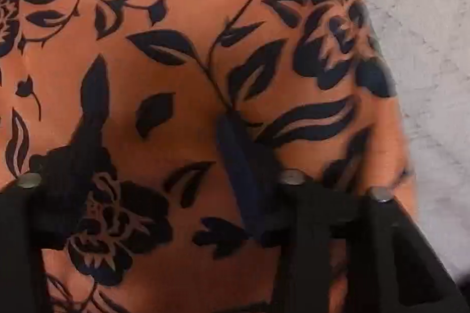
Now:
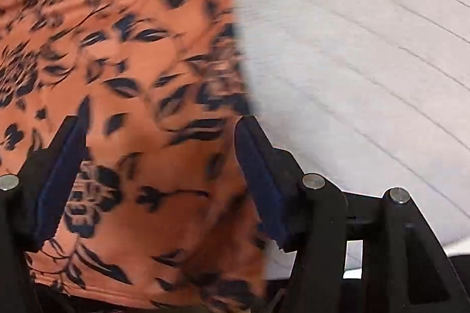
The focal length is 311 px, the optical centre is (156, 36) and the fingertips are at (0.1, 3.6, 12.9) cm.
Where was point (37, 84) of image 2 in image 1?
[18, 41]
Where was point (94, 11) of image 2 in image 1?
out of view
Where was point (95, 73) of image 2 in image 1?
[111, 22]
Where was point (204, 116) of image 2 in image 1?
[317, 99]
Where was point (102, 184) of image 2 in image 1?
[133, 211]
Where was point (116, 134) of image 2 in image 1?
[159, 129]
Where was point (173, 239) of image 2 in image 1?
[252, 291]
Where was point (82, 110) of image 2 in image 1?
[91, 86]
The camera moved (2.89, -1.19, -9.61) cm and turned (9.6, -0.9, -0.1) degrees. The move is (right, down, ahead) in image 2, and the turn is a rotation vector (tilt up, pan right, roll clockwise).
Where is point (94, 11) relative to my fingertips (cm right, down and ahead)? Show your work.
Same point in image 1: out of view, so can't triangulate
Depth ~ 29.6 cm
Right of the camera = (x - centre x) * depth / focal length = (94 - 156) * 29.6 / 311 = -5.9 cm
Down from the camera = (y - centre y) * depth / focal length = (11 - 36) * 29.6 / 311 = -2.4 cm
From the fingertips = (right, down, depth) - fingertips = (-5.9, -2.4, 29.6) - (0.1, 3.6, 12.9) = (-6.0, -6.0, 16.7) cm
Between the fingers? no
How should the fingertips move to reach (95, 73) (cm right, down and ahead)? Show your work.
Same point in image 1: (111, 22)
Lens distortion: small
Without the rotation = (111, 22) rotated by (-9.6, 0.9, 0.1) degrees = (116, 74)
Disparity in x = 116 - 95 = 21 px
Pixels from centre = 116 - 156 = -40 px
Depth = (focal length * move right - pixels from centre * move ahead) / disparity = (311 * 2.89 - (-40) * (-9.61)) / 21 = (898.79 - 384.4) / 21 = 514.39 / 21 = 24.5 cm
Right of the camera = (x - centre x) * depth / focal length = (95 - 156) * 24.5 / 311 = -4.8 cm
Down from the camera = (y - centre y) * depth / focal length = (73 - 36) * 24.5 / 311 = 2.9 cm
From the fingertips = (right, down, depth) - fingertips = (-4.8, 2.9, 24.5) - (0.1, 3.6, 12.9) = (-4.9, -0.7, 11.6) cm
Between the fingers? no
